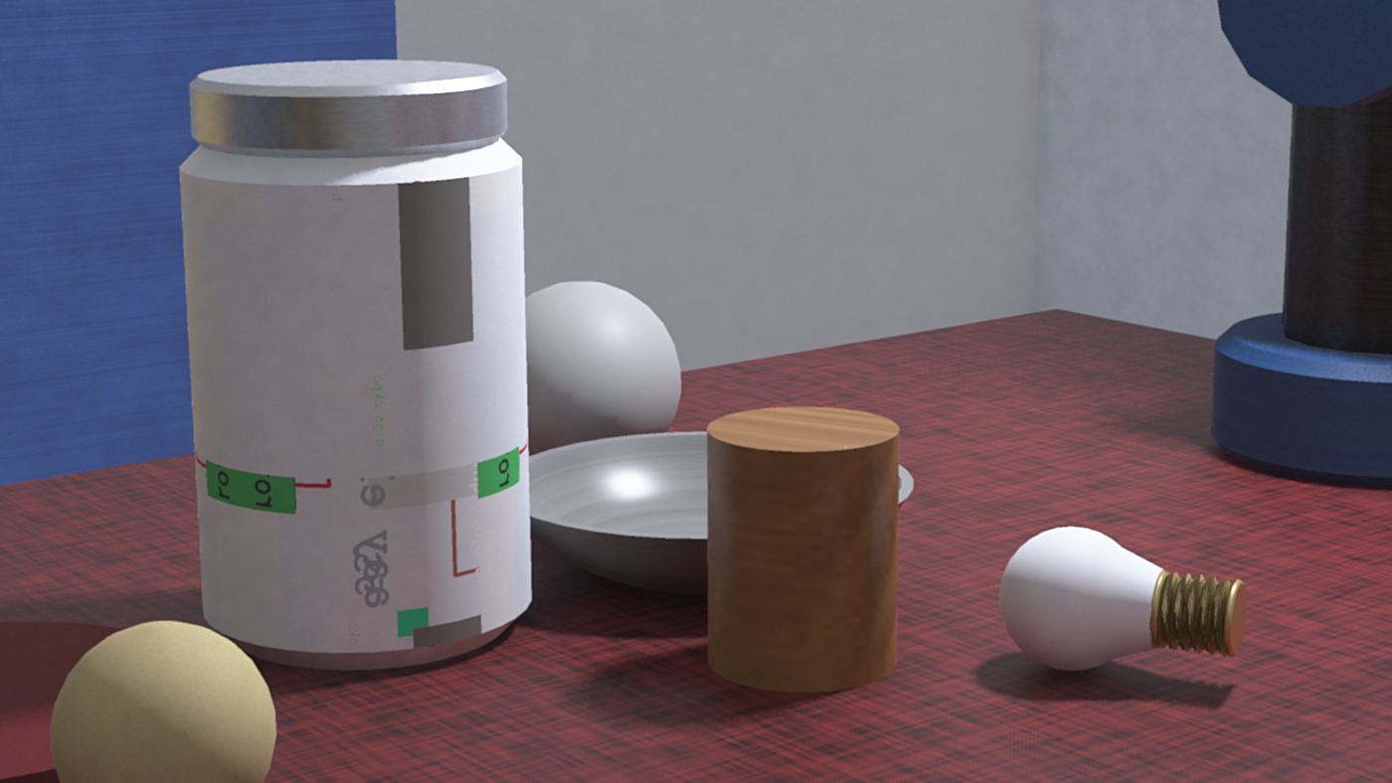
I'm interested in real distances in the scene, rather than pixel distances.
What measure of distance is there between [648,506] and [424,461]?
0.127 m

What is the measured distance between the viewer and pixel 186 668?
421mm

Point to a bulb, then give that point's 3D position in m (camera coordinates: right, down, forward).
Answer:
(1111, 603), at (0.088, 0.045, 0.508)

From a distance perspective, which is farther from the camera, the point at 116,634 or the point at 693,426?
the point at 693,426

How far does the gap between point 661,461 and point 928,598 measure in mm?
98

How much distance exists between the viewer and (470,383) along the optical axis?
0.519 m

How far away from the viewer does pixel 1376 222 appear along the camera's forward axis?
0.673 meters

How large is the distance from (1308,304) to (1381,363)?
0.104 feet

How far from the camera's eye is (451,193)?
50.8cm

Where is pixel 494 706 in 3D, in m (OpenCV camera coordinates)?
(-0.042, 0.066, 0.504)

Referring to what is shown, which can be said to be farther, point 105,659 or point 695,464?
point 695,464

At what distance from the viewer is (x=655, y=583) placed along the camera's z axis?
0.567m

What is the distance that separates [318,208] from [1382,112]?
319 mm

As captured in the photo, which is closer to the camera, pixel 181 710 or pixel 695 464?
pixel 181 710

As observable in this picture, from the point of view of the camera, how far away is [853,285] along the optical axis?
179.54 inches

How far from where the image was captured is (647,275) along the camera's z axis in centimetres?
429.8

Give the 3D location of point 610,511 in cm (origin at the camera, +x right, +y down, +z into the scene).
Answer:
(-2.2, 3.1, 62.6)

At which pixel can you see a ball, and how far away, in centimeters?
[596, 367], 65.5 centimeters

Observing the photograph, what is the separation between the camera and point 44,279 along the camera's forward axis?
2228 mm
